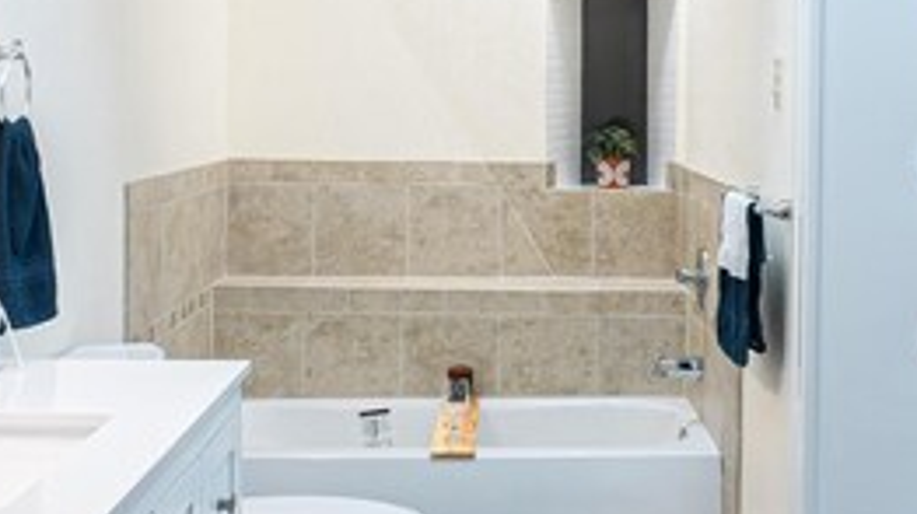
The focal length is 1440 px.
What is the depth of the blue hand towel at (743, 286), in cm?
325.2
